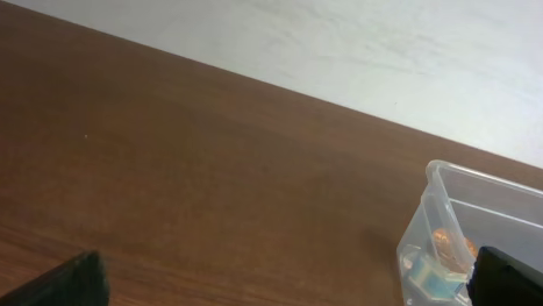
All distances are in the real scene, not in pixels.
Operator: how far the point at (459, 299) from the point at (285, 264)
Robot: 5.3 inches
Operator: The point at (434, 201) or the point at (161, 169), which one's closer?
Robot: the point at (434, 201)
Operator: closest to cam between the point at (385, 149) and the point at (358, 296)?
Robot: the point at (358, 296)
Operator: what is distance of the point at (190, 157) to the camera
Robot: 16.0 inches
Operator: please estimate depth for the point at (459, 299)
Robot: 9.7 inches
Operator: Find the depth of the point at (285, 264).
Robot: 12.6 inches
